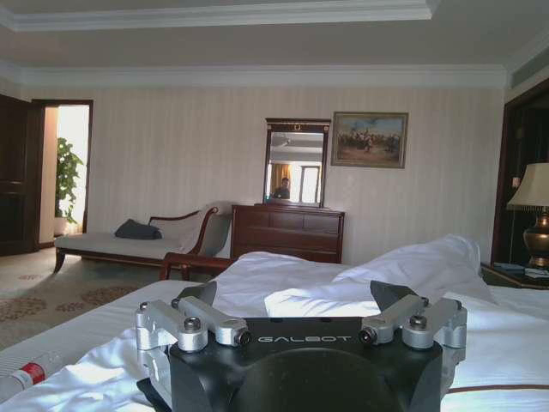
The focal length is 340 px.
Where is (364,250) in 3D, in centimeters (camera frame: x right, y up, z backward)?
(99.0, -45.0, -373.8)

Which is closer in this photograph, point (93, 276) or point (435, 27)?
point (435, 27)

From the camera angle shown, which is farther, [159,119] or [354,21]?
[159,119]

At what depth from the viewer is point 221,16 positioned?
295.1 centimetres

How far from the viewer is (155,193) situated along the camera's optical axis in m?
4.161

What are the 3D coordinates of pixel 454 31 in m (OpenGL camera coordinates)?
(1.527, 1.520, -2.867)

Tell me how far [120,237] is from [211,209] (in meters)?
1.290

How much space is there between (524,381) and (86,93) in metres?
5.061

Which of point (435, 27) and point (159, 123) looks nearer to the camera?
point (435, 27)

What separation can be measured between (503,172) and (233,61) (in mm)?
3053

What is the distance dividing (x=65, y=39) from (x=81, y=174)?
6.012 ft

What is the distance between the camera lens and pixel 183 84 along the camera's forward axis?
407.8 centimetres

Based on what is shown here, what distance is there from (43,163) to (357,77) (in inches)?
164.01

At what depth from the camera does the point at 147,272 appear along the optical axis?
385.4 centimetres

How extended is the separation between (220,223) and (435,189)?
231.6 centimetres

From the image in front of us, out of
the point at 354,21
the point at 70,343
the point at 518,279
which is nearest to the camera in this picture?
the point at 70,343

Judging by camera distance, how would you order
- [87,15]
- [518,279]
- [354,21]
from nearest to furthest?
1. [518,279]
2. [354,21]
3. [87,15]

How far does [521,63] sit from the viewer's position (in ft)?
10.303

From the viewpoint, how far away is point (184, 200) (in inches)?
161.30

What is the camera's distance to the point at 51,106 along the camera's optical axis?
4402 millimetres

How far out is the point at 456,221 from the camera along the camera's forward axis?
3.565m

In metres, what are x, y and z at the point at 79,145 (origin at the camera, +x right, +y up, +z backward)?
(-2.641, 0.862, -4.537)

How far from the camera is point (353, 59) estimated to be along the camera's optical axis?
352.7cm
